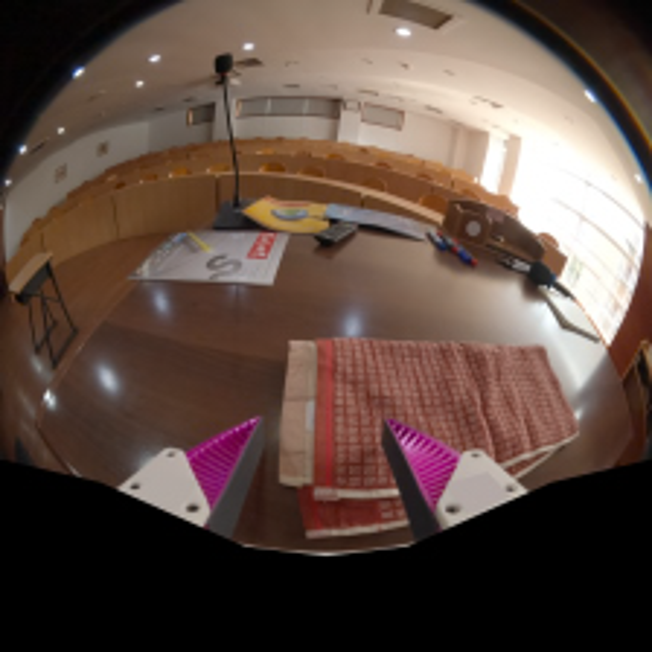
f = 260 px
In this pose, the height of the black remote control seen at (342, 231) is 0.02 m.
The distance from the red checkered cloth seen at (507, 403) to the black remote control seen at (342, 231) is 0.46 m.
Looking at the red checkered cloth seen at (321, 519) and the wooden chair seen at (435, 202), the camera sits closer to the red checkered cloth.
